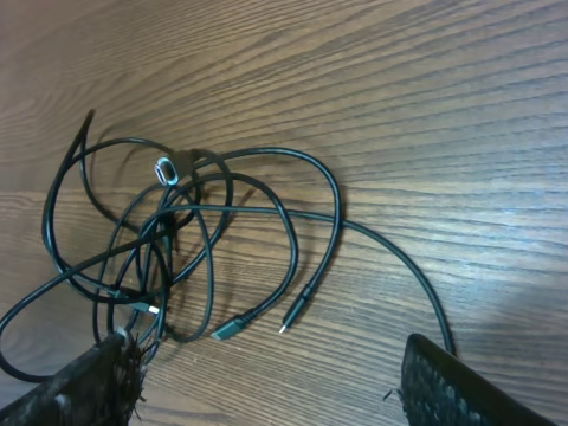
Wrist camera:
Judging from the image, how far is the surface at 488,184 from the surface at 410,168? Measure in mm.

42 mm

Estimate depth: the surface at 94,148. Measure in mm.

380 mm

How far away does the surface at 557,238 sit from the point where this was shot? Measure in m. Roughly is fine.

0.19 m

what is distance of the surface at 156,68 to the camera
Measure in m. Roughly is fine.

0.36 m

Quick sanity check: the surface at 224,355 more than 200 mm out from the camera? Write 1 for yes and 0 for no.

1

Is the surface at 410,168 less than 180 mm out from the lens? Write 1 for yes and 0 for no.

0

